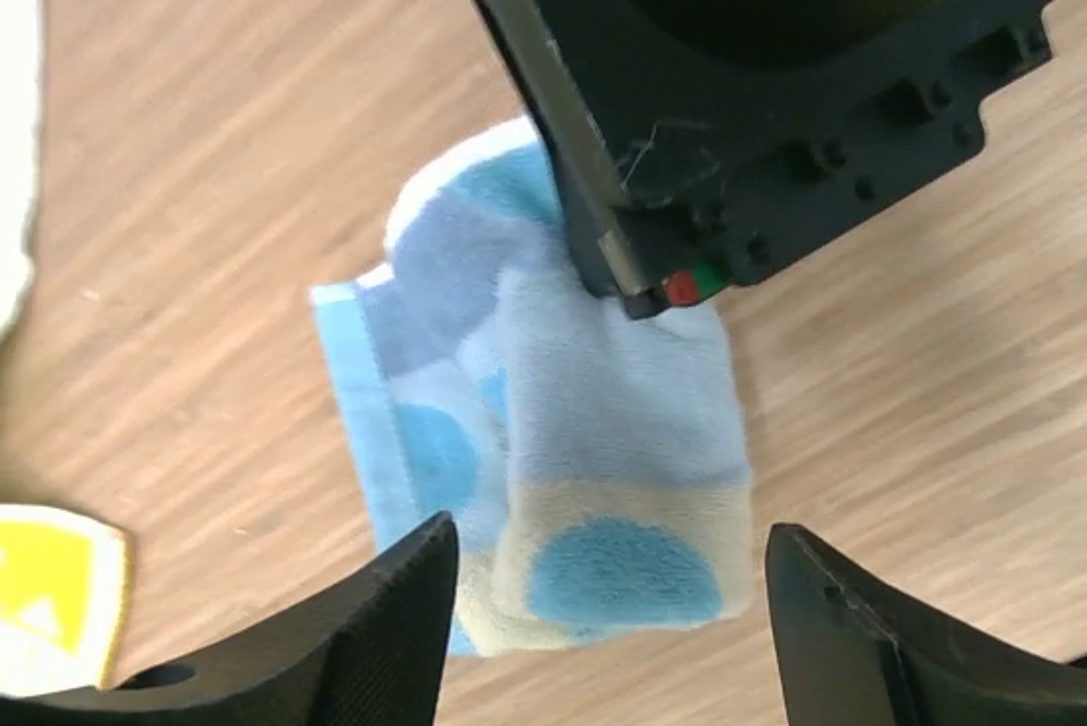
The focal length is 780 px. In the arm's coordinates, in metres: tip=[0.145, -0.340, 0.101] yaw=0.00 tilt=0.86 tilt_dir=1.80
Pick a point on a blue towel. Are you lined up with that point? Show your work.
Blue towel: pixel (574, 432)
Spot straight below the gripper: (660, 515)
Gap right in the image ≈ -0.019 m
Gap up in the image ≈ 0.020 m
Image right, in the arm's axes = (cos(yaw), sin(yaw)) = (cos(0.00), sin(0.00)) = (1.000, 0.000)
Image up, in the arm's axes = (-sin(yaw), cos(yaw)) = (0.000, 1.000)
Move = gap right · image right + gap up · image up = -0.019 · (1.000, 0.000) + 0.020 · (0.000, 1.000) = (-0.019, 0.020) m
Goal = tip + move = (0.145, -0.340) + (-0.019, 0.020) = (0.126, -0.320) m
Distance to move = √((-0.019)² + 0.020²) = 0.028 m
Lined up (within 0.02 m)? 0.028 ≥ 0.02, so no
